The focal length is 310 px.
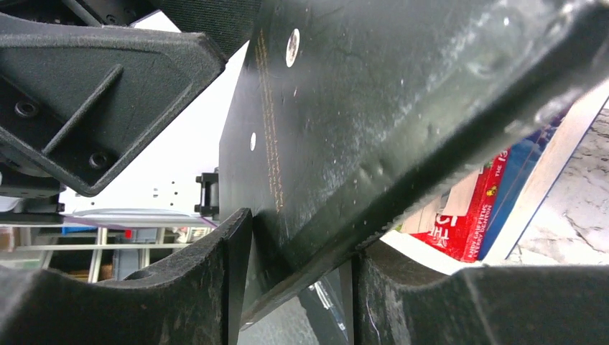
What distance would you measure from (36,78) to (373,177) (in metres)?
0.128

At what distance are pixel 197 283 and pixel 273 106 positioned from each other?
87mm

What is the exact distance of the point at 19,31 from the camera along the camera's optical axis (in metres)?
0.102

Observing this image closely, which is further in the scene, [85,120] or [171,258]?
[85,120]

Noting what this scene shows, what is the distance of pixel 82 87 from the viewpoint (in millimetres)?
114

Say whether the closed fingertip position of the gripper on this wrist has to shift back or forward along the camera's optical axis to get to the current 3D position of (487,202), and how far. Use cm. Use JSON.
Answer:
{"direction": "forward", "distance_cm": 6.5}

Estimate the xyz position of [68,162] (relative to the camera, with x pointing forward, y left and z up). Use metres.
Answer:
(0.123, 0.095, 0.005)

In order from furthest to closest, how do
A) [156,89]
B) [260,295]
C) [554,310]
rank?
[260,295]
[156,89]
[554,310]

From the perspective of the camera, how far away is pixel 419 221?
0.696 feet

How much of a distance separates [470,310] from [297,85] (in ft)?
0.321

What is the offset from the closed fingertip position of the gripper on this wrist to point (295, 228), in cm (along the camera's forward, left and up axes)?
(-4.4, -0.3, 0.0)

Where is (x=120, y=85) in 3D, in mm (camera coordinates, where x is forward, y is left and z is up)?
(111, 67, 32)

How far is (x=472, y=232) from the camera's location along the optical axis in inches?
8.59

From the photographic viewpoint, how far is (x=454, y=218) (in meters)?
0.222

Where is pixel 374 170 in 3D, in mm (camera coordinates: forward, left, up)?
(70, -15, 1)

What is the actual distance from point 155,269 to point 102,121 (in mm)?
77

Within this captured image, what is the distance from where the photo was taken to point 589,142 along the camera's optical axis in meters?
0.197

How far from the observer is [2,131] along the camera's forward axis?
0.112 metres

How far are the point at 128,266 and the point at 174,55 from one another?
292.1 centimetres

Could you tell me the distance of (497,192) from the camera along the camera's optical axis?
212mm

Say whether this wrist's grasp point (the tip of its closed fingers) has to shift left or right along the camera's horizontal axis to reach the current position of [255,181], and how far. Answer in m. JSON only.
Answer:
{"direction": "left", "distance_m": 0.019}

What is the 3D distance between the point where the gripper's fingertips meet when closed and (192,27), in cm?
13.7

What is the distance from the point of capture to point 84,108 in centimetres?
11.4

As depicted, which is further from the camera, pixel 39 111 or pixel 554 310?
pixel 39 111

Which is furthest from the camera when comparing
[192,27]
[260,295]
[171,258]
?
[192,27]

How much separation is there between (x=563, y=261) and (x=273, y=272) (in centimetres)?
20.3
